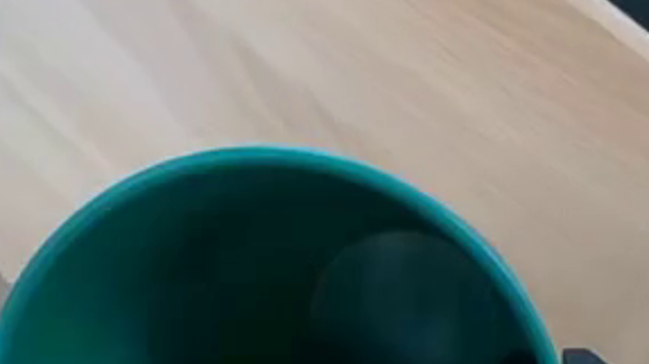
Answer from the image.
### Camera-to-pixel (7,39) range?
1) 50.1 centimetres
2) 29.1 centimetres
2

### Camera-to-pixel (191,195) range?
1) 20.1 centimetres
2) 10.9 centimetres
2

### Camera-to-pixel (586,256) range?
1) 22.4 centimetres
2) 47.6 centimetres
1

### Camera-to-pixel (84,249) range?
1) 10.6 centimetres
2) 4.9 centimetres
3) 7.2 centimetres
1

